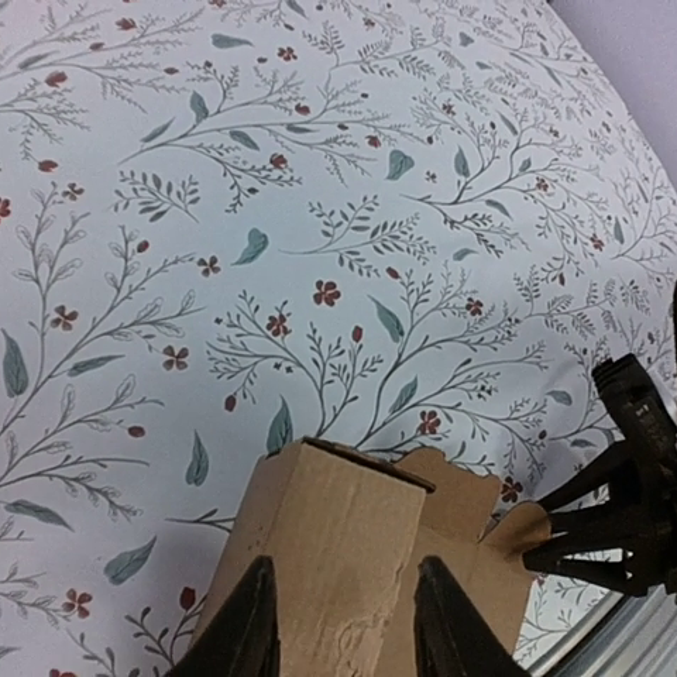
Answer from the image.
**How far forward along the gripper's axis does the box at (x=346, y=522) sit relative to the gripper's fingertips, in centimeters?**
Roughly 4.4 cm ahead of the tips.

**Are the gripper and the box aligned to within 4.7 cm?**
Yes.

